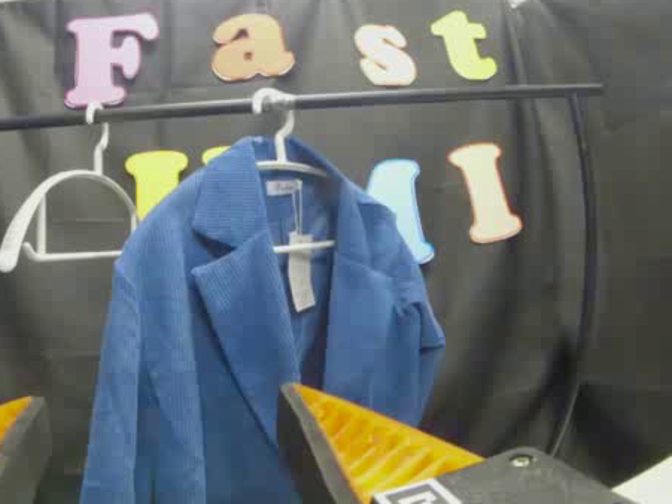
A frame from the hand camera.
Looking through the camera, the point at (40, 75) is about 107 centimeters away.
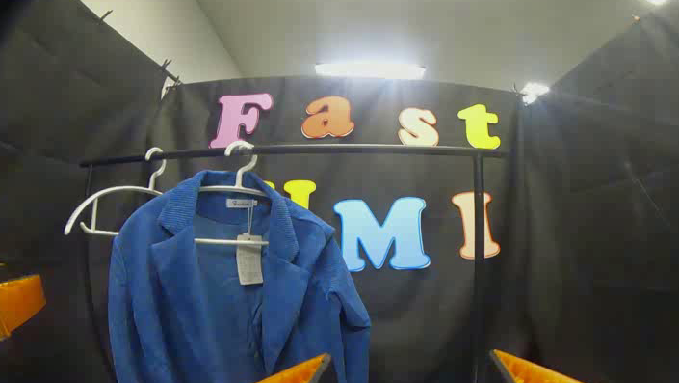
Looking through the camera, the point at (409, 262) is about 107 centimeters away.
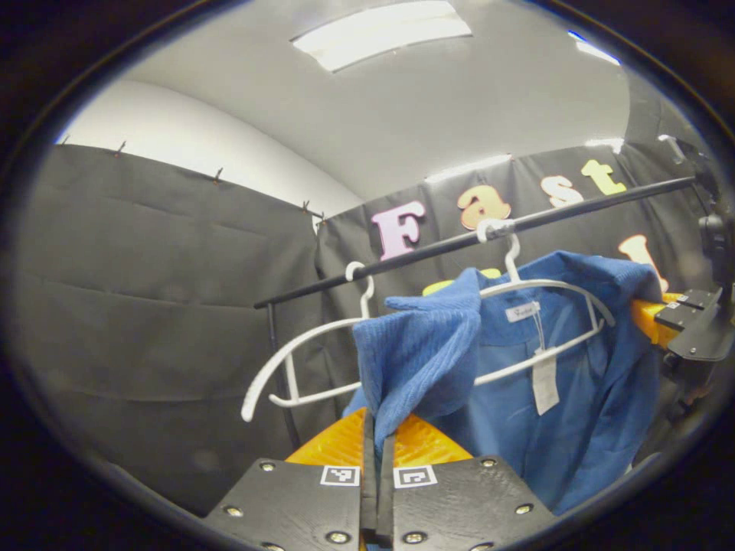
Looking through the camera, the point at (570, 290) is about 23 centimeters away.
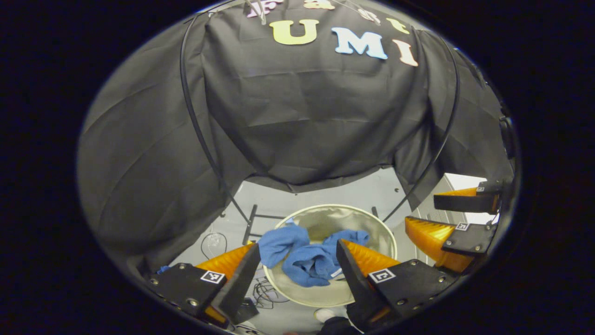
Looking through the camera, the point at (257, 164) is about 112 centimeters away.
